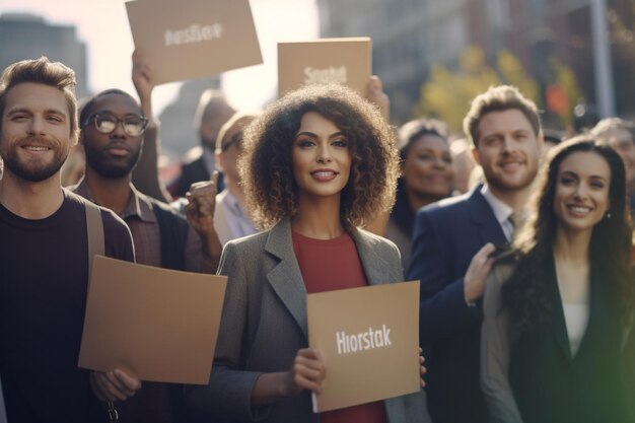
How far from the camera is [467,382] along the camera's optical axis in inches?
184

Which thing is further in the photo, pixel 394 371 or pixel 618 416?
pixel 618 416

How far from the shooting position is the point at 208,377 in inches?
131

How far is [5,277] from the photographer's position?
3.43m

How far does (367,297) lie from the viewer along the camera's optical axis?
3.31 metres

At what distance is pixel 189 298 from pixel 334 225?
0.67 metres

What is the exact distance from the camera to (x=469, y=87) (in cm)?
3173

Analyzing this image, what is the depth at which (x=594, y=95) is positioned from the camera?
34750 mm

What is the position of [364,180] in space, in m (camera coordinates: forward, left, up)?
(3.79, -0.19, 0.12)

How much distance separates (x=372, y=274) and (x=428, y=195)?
246 cm

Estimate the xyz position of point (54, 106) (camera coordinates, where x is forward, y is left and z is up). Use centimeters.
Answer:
(364, 100, 40)

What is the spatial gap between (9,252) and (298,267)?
1.04 m

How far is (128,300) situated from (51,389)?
17.7 inches

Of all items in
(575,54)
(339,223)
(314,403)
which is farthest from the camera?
(575,54)

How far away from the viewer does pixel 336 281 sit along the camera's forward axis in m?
3.53

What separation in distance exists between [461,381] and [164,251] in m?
1.58

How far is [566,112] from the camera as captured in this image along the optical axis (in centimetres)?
2566

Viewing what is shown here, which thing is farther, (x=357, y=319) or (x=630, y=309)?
(x=630, y=309)

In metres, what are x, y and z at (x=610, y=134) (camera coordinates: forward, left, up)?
(6.28, -1.92, 0.51)

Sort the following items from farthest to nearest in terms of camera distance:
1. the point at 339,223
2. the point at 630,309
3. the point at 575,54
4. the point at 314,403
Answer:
the point at 575,54
the point at 630,309
the point at 339,223
the point at 314,403

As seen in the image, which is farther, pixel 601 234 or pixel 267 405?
pixel 601 234

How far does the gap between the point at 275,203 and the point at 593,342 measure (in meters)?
1.64

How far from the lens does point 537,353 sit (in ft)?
14.0
